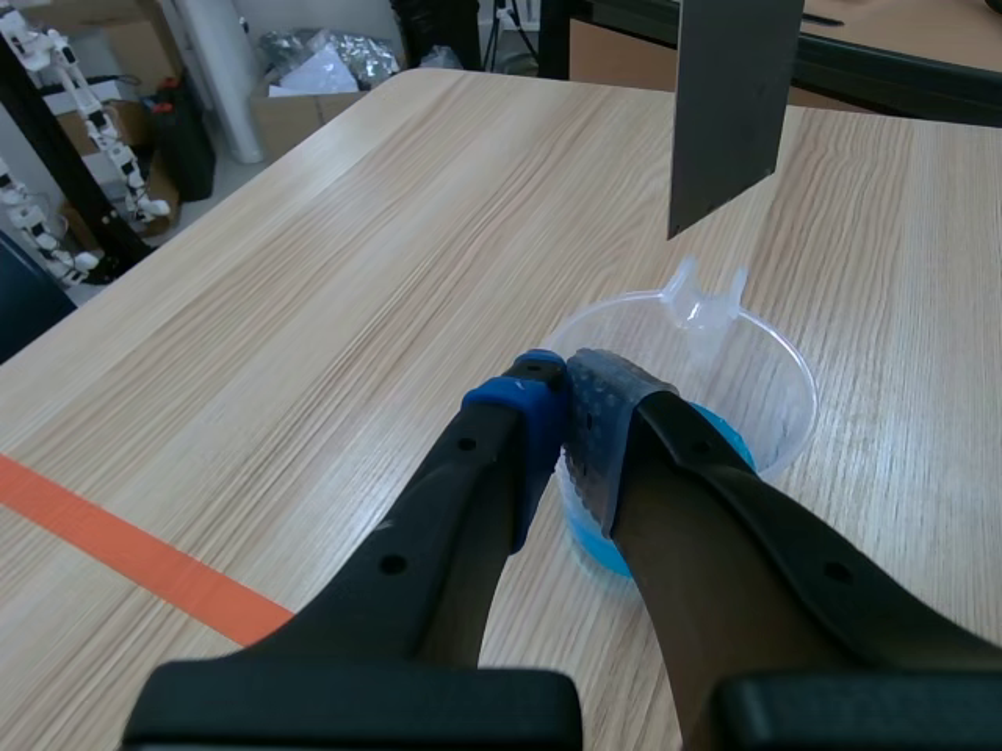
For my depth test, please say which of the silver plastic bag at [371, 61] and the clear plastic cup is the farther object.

The silver plastic bag, I'd say.

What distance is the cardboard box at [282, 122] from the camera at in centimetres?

The depth is 204.1cm.

